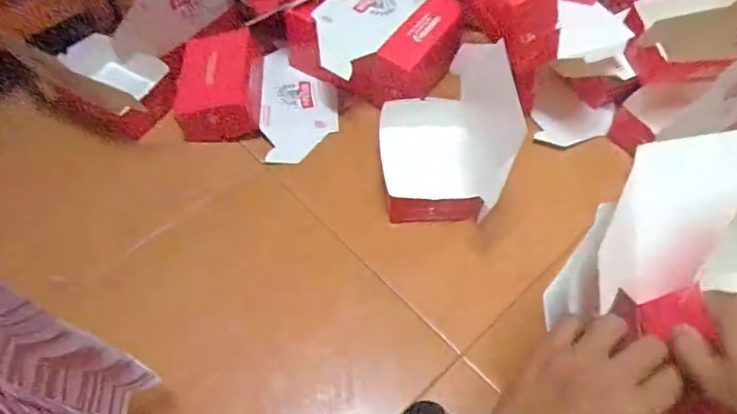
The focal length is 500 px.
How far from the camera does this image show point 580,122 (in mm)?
806

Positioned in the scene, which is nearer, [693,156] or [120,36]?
[693,156]

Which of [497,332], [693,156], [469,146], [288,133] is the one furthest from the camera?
[288,133]

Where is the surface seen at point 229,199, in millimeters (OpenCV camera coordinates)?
(-194, -10, 698)

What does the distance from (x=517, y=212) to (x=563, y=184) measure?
88 millimetres

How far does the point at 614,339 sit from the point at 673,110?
49.7 cm

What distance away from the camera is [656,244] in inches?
14.65

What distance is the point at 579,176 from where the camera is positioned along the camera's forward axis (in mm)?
722

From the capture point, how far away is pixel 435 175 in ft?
2.24

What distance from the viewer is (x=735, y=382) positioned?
0.28 m

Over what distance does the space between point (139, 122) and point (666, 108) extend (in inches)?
29.90

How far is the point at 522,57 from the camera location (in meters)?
0.67

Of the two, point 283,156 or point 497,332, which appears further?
point 283,156

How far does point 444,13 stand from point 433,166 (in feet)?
0.86

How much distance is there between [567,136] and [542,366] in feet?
1.75

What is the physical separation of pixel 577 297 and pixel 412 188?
0.32 meters

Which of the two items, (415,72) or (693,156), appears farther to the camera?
(415,72)

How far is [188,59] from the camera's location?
2.627 feet

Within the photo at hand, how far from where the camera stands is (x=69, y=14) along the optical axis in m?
0.78

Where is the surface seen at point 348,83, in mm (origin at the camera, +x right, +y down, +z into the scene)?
(-30, -188, 762)

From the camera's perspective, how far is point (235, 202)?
27.54 inches

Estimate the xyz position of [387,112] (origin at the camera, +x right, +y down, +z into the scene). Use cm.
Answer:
(2.8, -14.0, 74.2)

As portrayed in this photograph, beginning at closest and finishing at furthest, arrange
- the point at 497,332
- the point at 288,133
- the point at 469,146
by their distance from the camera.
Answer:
the point at 497,332 → the point at 469,146 → the point at 288,133
